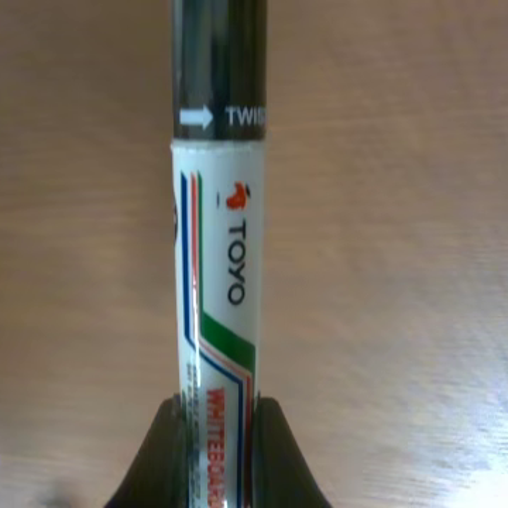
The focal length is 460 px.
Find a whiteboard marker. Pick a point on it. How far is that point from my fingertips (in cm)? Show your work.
Where the fingertips would meet: pixel (222, 420), depth: about 9.5 cm
Whiteboard marker: pixel (219, 26), depth: about 6.2 cm
Forward = object depth - fingertip depth = 6.2 - 9.5 = -3.3 cm
Right of the fingertips: about 0.0 cm
Down from the fingertips: about -6.6 cm
Distance = sqrt(forward^2 + right^2 + down^2) = sqrt((-3.3)^2 + 0.0^2 + (-6.6)^2) = 7.4 cm
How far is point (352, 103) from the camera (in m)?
0.153
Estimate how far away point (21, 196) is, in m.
0.195
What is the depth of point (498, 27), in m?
0.137
